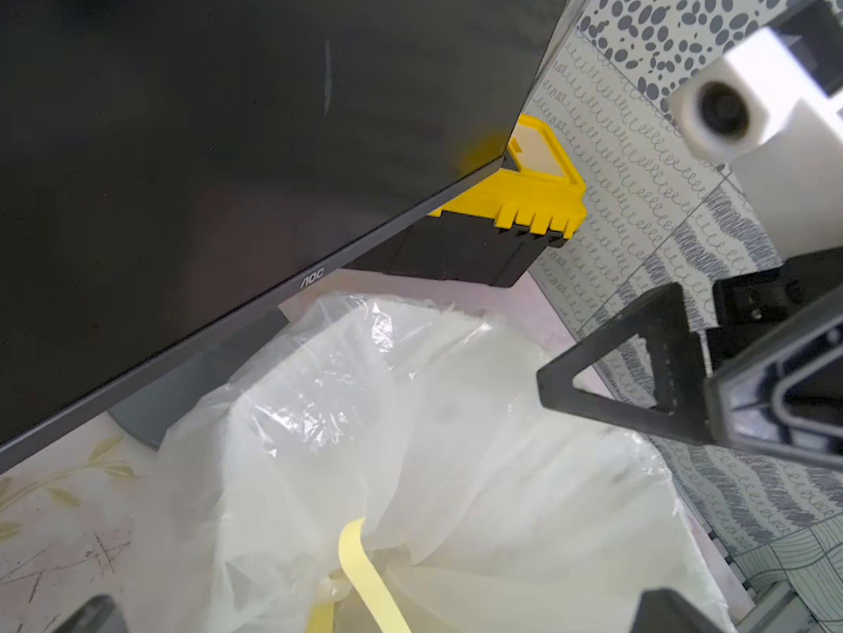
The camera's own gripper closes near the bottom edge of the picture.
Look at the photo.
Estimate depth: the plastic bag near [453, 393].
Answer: 29.3 centimetres.
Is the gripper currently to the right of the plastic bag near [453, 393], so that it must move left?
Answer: Nope.
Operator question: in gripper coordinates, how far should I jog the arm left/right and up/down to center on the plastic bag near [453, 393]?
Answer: Right by 3.9 centimetres / down by 7.7 centimetres.
